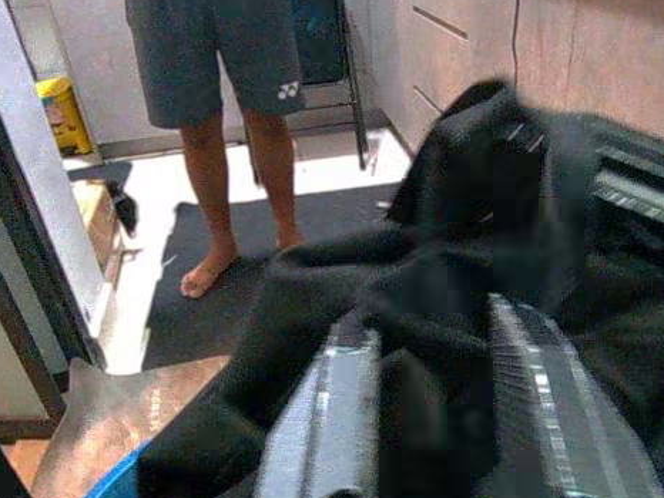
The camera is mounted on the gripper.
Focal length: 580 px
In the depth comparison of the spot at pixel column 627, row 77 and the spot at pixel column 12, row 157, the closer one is the spot at pixel column 627, row 77.
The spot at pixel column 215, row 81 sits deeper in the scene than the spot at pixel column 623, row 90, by 19 inches.
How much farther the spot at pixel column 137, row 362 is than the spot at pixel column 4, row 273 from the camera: 9 inches.
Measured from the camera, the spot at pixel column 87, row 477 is 40 inches away.
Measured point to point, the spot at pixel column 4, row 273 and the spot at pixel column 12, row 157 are 8 inches apart.
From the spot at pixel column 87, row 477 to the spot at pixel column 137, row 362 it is 11 inches.
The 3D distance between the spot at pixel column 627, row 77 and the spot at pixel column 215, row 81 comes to 33 inches.
